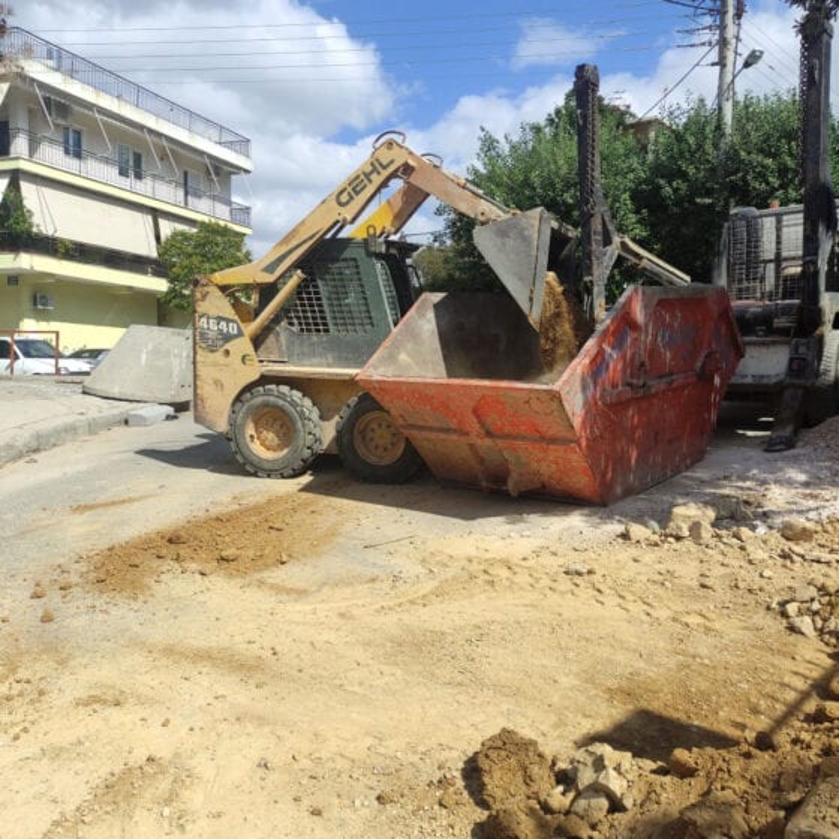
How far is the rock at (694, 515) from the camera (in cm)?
570.7
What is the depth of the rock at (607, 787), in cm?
262.9
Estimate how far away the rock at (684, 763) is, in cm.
280.7
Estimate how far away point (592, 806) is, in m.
2.578
